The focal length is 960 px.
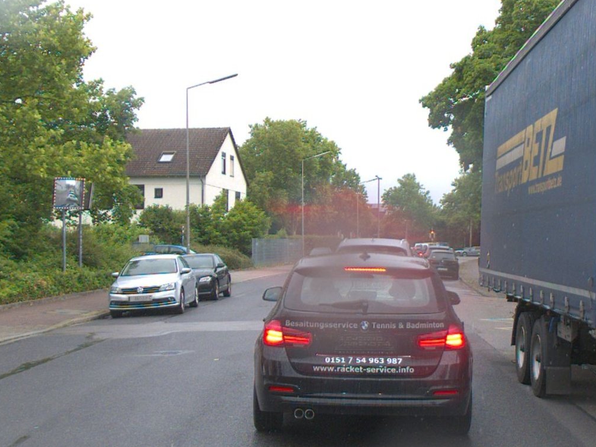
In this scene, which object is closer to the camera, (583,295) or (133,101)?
(583,295)

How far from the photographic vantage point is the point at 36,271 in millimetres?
26399

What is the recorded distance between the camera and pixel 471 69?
1501 inches

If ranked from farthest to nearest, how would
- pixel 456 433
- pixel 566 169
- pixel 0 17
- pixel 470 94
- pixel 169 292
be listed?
pixel 470 94 > pixel 0 17 > pixel 169 292 > pixel 566 169 > pixel 456 433

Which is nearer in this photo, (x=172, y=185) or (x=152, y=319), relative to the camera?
(x=152, y=319)

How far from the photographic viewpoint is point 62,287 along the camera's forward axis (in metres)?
28.3

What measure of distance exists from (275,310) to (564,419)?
312 cm

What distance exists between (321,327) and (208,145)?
66.9 m

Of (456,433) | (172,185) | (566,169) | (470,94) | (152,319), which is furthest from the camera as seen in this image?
(172,185)

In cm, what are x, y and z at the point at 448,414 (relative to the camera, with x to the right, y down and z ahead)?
(110, 133, 694)

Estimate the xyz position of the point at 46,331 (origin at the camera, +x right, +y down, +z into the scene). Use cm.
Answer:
(-502, 205, 1939)

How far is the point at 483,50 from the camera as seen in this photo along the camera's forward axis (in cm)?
3803

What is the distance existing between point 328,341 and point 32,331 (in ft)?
43.8

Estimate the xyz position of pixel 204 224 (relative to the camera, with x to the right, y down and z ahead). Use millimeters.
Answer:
(-6304, 88, 65192)

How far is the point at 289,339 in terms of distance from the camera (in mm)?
7056

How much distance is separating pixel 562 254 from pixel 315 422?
3165mm

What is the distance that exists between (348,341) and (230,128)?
69.5 metres

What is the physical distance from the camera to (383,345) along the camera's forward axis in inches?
276

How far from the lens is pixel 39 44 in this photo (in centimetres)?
2957

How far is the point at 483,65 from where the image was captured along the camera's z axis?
36.4 metres

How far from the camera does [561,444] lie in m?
7.37

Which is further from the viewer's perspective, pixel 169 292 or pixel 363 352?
pixel 169 292

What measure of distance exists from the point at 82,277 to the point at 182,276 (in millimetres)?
7639
